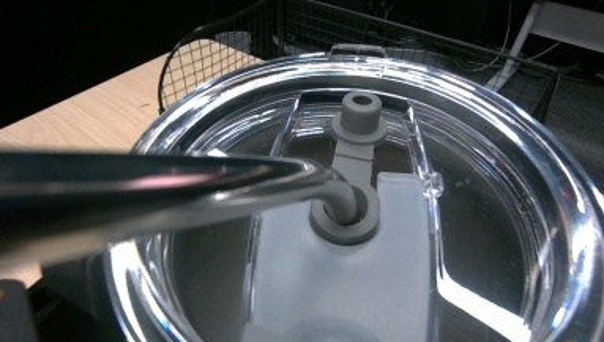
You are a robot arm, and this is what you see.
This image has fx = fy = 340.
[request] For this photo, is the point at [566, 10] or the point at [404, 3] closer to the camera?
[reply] the point at [566, 10]
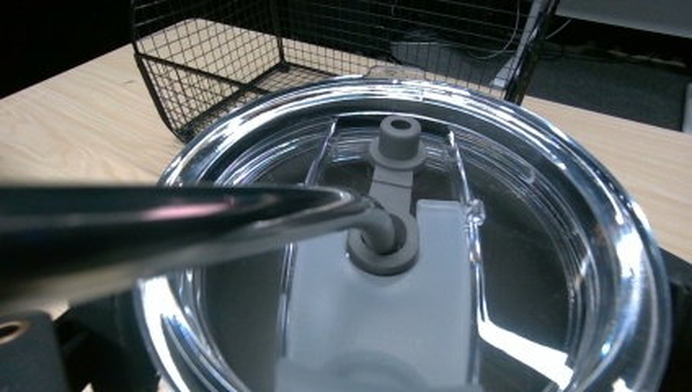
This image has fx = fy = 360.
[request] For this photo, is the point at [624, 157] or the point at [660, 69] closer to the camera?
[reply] the point at [624, 157]
